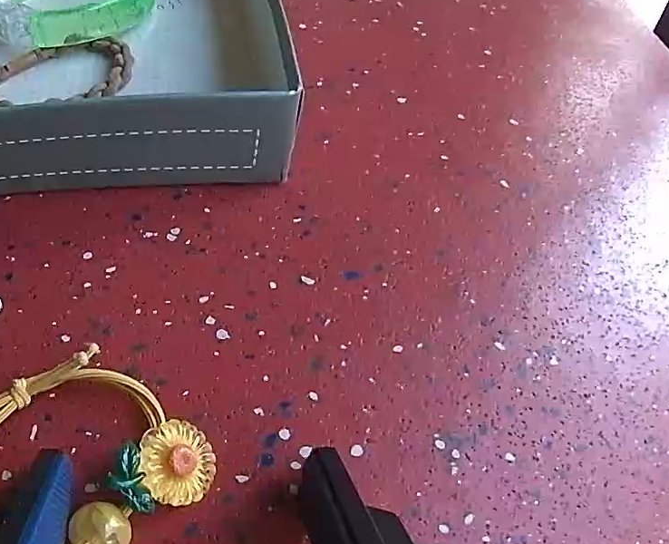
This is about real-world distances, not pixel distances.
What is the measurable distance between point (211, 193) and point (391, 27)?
0.467 feet

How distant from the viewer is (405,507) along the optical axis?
128 mm

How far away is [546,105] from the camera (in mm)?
243

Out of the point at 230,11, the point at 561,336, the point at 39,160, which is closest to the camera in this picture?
the point at 39,160

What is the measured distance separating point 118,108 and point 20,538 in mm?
108

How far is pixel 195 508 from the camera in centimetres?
11.6

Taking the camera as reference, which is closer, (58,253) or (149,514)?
(149,514)

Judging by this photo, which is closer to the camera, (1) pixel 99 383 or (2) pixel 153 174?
(1) pixel 99 383

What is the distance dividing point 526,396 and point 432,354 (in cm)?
3.2

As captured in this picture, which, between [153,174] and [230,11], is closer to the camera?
[153,174]

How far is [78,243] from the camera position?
5.83 inches

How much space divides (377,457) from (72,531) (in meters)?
0.07

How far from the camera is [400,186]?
0.616 ft

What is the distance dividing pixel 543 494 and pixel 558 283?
7.3cm

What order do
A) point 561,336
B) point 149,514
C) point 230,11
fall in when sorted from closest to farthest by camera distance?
point 149,514 → point 561,336 → point 230,11

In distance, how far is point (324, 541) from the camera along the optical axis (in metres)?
0.10

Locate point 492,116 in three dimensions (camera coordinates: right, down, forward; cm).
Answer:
(7.0, -6.5, 22.6)

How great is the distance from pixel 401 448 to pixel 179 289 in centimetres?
7.2

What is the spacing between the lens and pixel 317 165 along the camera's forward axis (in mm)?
185

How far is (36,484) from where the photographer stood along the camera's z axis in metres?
0.09

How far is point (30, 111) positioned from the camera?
12.7 cm

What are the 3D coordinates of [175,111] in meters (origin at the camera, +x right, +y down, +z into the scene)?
(-0.041, -0.043, 0.141)

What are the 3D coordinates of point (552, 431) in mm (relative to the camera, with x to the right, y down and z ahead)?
(66, 43, 150)
